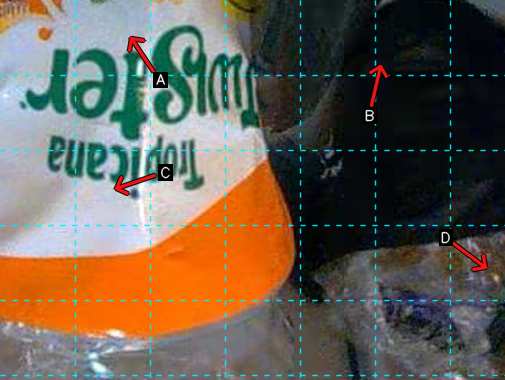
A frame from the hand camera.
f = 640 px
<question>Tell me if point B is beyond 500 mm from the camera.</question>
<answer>Yep</answer>
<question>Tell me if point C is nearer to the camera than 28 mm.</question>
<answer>Nope</answer>
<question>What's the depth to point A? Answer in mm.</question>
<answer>Approx. 61 mm</answer>
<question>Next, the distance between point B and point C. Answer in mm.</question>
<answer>Approx. 884 mm</answer>
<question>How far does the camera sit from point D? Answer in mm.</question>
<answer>Approx. 797 mm</answer>
